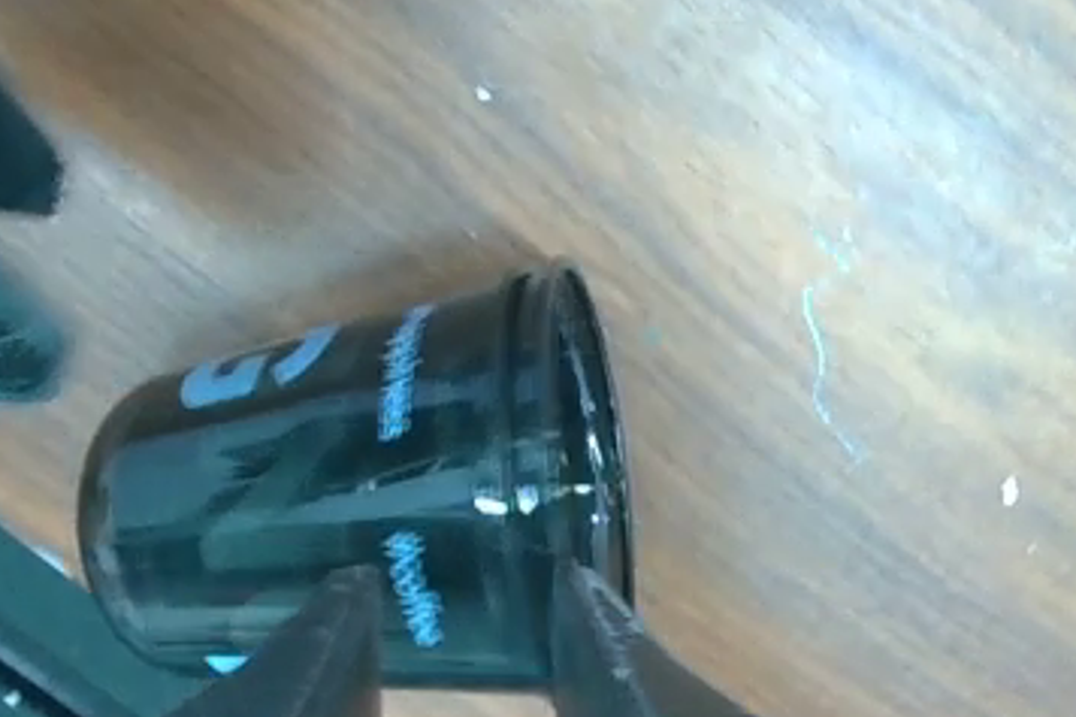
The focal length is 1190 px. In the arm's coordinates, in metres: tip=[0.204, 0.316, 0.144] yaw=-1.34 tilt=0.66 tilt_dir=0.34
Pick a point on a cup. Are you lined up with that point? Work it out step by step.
Cup: pixel (439, 446)
Spot straight below the gripper: (491, 485)
Gap right in the image: about -0.009 m
Gap up in the image: about 0.005 m
Image right, in the arm's axes = (cos(yaw), sin(yaw)) = (cos(-1.34), sin(-1.34)) = (0.229, -0.973)
Image up, in the arm's axes = (-sin(yaw), cos(yaw)) = (0.973, 0.229)
Move = gap right * image right + gap up * image up = -0.009 * (0.229, -0.973) + 0.005 * (0.973, 0.229) = (0.003, 0.010) m
Goal = tip + move = (0.204, 0.316) + (0.003, 0.010) = (0.207, 0.326) m
Length of the move = sqrt(0.003^2 + 0.010^2) = 0.010 m
Lined up (within 0.02 m)? 0.010 < 0.02, so yes
